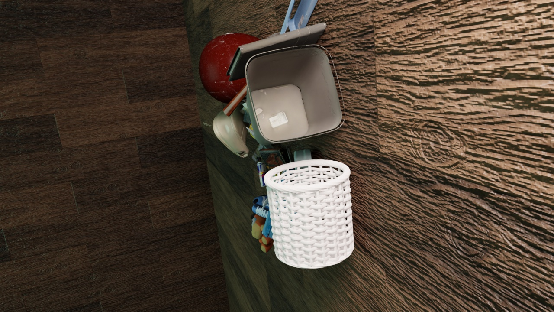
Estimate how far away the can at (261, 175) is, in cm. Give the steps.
Edges: (260, 161), (264, 186)
Real size across the view ≈ 9.8 cm
Apparent size = √((264 − 260)² + (186 − 161)²) = 25 px
Focal length ≈ 400 px
Distance = focal length × real size ÷ apparent size = 400 × 9.8 ÷ 25 = 156.8 cm
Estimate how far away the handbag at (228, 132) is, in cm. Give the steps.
Edges: (235, 108), (246, 157)
Real size across the view ≈ 19.1 cm
Apparent size = √((246 − 235)² + (157 − 108)²) = 50 px
Distance = focal length × real size ÷ apparent size = 400 × 19.1 ÷ 50 = 152.8 cm
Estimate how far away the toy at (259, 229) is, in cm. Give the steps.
Edges: (254, 214), (267, 252)
Real size across the view ≈ 15.9 cm
Apparent size = √((267 − 254)² + (252 − 214)²) = 40 px
Distance = focal length × real size ÷ apparent size = 400 × 15.9 ÷ 40 = 159.0 cm
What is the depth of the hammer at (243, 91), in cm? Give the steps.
Edges: (276, 33), (226, 115)
Real size across the view ≈ 27.2 cm
Apparent size = √((276 − 226)² + (115 − 33)²) = 96 px
Distance = focal length × real size ÷ apparent size = 400 × 27.2 ÷ 96 = 113.3 cm
